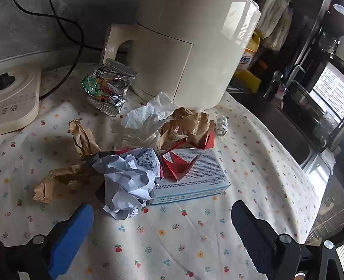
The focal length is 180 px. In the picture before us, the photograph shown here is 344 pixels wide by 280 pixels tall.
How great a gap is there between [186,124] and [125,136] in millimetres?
75

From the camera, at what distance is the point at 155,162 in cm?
16.5

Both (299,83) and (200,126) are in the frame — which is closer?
(200,126)

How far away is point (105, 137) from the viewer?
0.224 meters

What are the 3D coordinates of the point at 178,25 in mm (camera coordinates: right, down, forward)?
(12, -168, 221)

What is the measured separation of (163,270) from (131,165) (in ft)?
0.359

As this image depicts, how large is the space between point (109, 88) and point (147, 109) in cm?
7.0

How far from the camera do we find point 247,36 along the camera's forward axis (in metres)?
0.264

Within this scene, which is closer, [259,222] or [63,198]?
[259,222]

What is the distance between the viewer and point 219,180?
21.4 centimetres

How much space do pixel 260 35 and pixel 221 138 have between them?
51.6cm

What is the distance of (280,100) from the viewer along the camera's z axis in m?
0.502

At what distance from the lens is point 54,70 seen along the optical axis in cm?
30.9

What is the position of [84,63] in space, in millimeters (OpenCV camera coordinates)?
(-201, -182, 348)

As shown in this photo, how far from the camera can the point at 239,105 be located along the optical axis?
42.0 centimetres

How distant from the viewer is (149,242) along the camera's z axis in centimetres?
15.5

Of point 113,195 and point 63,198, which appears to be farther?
point 63,198
